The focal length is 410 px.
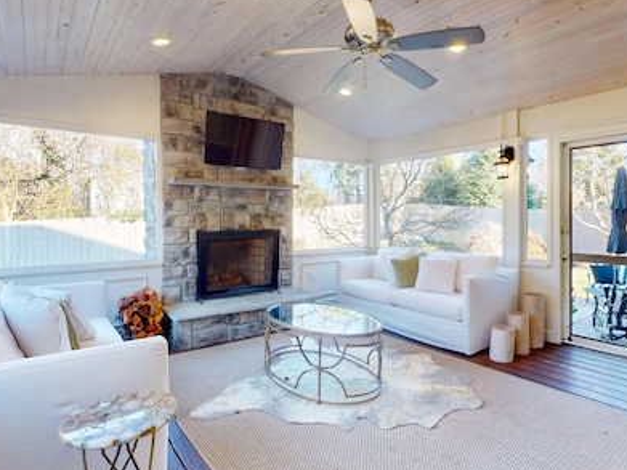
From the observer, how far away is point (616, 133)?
3657 mm

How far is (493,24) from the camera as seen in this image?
3.02 meters

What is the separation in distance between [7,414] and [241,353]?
2.41 meters

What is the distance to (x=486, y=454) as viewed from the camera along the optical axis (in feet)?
7.37

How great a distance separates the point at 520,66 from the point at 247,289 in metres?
3.82

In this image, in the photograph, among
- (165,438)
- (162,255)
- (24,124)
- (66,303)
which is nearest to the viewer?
(165,438)

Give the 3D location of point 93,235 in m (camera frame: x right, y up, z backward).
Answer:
(-2.20, 0.01, -4.29)

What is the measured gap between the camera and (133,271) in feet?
14.8

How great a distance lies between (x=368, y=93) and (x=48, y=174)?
11.0 feet

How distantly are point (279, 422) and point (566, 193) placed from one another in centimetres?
362

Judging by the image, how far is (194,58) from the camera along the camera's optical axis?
406 cm

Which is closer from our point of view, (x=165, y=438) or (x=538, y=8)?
(x=165, y=438)

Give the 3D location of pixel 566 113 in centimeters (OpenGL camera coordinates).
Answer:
(259, 125, -395)

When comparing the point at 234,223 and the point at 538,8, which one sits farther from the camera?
the point at 234,223

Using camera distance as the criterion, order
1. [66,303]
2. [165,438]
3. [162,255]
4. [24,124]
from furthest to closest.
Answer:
[162,255] → [24,124] → [66,303] → [165,438]

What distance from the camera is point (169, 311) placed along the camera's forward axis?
4.36 metres

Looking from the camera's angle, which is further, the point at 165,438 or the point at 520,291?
the point at 520,291

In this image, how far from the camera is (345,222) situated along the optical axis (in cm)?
615

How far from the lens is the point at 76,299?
3520 mm

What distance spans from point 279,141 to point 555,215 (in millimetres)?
3331

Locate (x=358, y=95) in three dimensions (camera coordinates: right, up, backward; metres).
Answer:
(0.55, 1.66, -4.77)

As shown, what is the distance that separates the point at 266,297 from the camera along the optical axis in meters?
4.97

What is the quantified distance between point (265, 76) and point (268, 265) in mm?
2310
